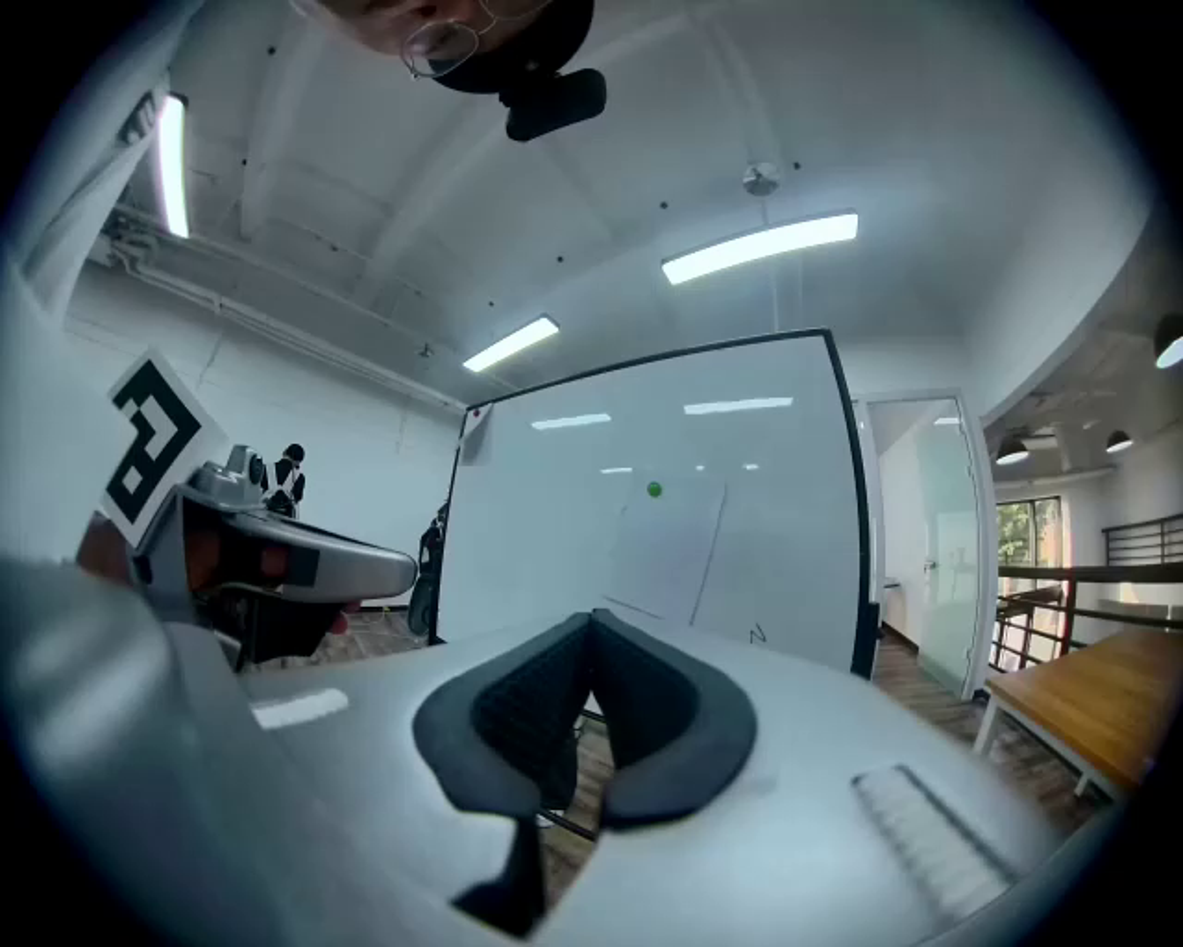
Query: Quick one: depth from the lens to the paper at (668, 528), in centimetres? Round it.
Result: 56 cm
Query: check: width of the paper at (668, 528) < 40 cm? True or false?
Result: true
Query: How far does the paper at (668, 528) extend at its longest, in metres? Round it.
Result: 0.30 m
